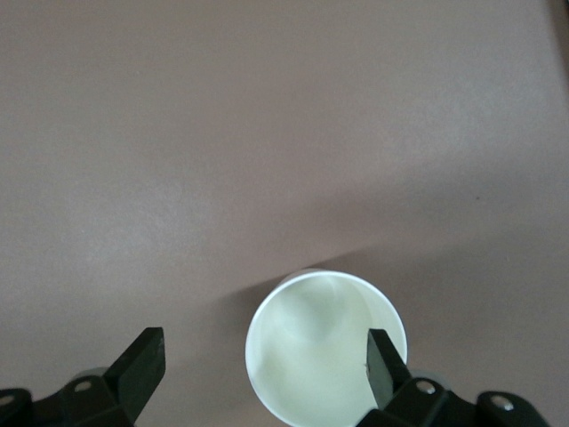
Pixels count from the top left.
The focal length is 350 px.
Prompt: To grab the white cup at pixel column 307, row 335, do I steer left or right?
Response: From what I can see, right.

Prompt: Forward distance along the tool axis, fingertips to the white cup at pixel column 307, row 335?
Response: The white cup at pixel column 307, row 335: 77 mm.

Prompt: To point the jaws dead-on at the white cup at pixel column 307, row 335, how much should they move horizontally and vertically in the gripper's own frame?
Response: Go 24 mm right and 28 mm down.

